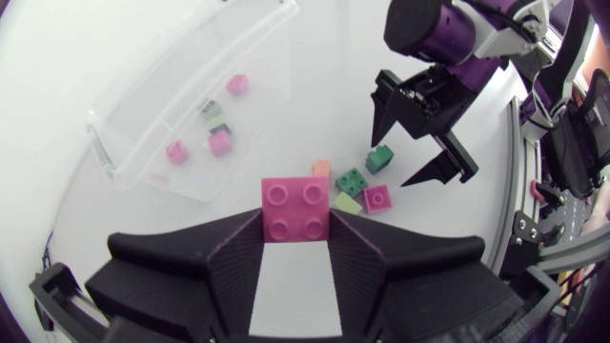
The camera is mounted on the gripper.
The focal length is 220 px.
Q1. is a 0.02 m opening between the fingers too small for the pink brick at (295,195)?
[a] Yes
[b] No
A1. a

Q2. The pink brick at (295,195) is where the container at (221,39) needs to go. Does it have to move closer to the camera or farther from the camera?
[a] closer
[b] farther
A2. a

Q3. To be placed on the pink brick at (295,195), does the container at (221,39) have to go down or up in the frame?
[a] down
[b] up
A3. a

